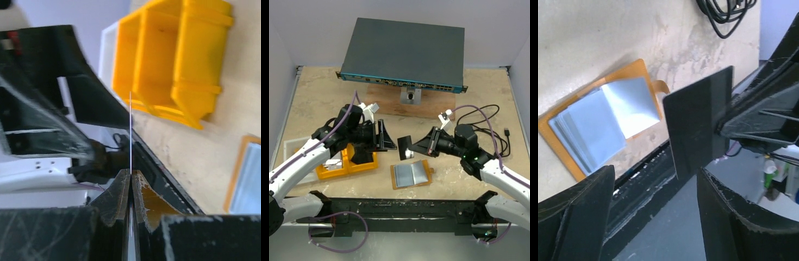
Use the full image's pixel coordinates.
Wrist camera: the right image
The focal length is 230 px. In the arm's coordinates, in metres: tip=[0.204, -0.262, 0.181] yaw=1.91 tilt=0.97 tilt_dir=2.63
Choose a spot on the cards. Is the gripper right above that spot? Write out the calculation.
Cards: pixel (596, 121)
Where the gripper would land: (546, 126)
Gap right in the image ≈ 0.060 m
Gap up in the image ≈ -0.004 m
Image right, in the arm's axes = (cos(yaw), sin(yaw)) = (cos(1.91), sin(1.91)) = (-0.333, 0.943)
Image up, in the arm's axes = (-sin(yaw), cos(yaw)) = (-0.943, -0.333)
Move = gap right * image right + gap up * image up = 0.060 * (-0.333, 0.943) + (-0.004) * (-0.943, -0.333) = (-0.016, 0.058) m
New position = tip + move = (0.204, -0.262) + (-0.016, 0.058) = (0.188, -0.204) m
Distance to move = sqrt((-0.016)^2 + 0.058^2) = 0.060 m
Lined up (within 0.02 m)? 0.060 >= 0.02, so no
